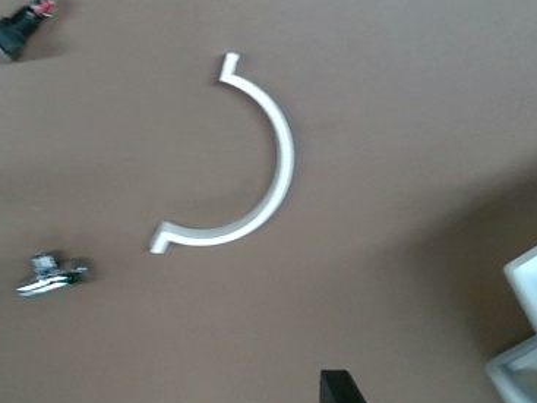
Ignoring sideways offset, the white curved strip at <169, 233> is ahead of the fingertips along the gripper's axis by 357 millimetres.
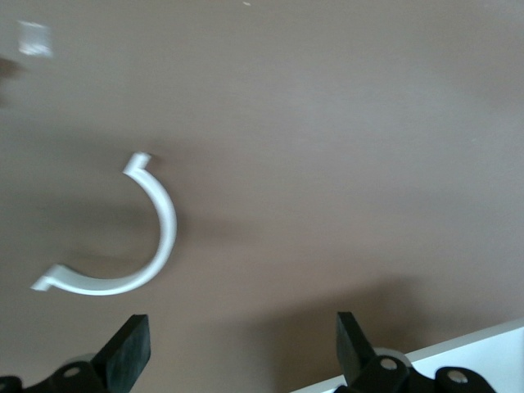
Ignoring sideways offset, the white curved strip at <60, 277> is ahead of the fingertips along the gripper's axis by 188 millimetres.
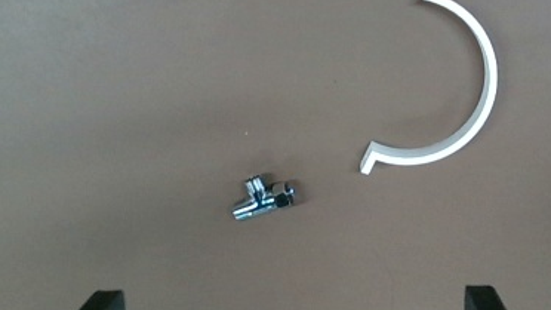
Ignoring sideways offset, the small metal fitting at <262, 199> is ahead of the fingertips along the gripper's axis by 372 millimetres.
